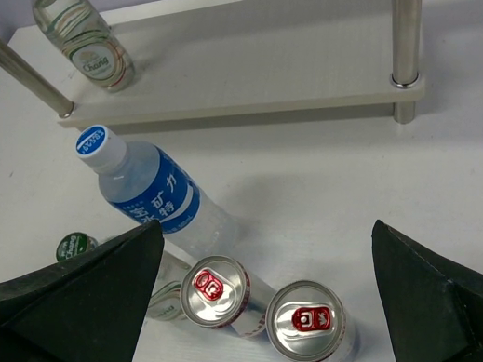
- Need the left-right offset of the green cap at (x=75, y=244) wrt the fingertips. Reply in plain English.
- From here, 6 inches left.
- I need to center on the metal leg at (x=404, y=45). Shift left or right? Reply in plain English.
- Right.
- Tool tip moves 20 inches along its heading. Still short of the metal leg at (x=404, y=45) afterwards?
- No.
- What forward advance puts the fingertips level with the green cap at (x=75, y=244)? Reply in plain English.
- 2 inches.
